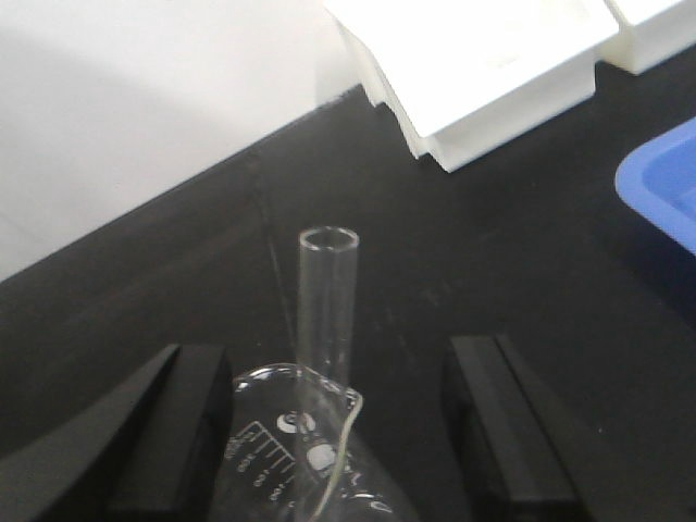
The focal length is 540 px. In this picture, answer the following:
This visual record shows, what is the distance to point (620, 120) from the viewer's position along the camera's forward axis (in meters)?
0.39

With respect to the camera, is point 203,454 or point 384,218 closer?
point 203,454

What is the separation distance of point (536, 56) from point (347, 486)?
1.008 feet

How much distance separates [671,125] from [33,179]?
0.64 metres

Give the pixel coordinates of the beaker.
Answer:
[295,458]

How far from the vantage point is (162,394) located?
92 mm

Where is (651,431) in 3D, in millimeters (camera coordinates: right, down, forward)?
(132, 82, 233)

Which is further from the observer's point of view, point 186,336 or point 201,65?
point 201,65

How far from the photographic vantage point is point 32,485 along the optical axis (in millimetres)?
63

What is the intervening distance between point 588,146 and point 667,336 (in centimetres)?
16.7

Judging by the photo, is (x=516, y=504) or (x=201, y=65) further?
(x=201, y=65)

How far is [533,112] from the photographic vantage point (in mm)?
414

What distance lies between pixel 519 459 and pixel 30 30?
633mm

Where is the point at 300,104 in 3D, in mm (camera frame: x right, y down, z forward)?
(-51, -163, 649)

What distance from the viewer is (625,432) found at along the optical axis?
0.24 meters

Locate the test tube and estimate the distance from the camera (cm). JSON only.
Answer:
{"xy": [328, 295], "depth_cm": 16.5}

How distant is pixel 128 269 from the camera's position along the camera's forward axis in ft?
1.85

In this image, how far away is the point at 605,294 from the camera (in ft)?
0.95

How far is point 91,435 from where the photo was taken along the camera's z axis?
76 millimetres
